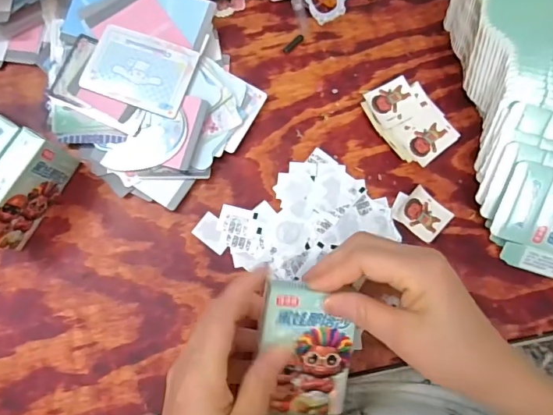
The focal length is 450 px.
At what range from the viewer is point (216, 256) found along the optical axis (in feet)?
1.230

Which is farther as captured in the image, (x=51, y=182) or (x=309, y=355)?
(x=51, y=182)

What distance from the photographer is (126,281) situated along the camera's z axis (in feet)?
1.222

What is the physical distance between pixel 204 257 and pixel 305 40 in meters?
0.216

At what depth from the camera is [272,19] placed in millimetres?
412

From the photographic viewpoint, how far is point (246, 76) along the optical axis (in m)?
0.402

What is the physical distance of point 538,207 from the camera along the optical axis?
36.0 centimetres

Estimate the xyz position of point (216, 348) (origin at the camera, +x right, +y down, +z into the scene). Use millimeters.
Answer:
(-37, 85, 272)

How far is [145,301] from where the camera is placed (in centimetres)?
37.0

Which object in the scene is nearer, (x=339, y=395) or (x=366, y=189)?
(x=339, y=395)

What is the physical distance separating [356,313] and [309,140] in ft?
0.536

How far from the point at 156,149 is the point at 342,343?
0.702ft

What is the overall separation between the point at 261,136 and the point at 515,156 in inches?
8.02

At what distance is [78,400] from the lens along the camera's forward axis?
0.355 m

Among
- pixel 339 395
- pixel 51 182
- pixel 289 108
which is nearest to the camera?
pixel 339 395

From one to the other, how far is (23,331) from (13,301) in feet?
0.086

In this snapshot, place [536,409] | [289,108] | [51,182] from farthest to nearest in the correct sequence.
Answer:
[289,108], [51,182], [536,409]

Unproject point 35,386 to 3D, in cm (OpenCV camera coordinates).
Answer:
(-19.3, 14.3, 35.4)

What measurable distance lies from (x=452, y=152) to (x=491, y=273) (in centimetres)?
10.6

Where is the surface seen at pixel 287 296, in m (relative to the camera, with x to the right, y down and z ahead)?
(0.007, 0.060, 0.303)

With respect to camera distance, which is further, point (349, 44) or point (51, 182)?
point (349, 44)

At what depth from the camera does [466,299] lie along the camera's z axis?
0.910 feet

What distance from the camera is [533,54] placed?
1.152 ft
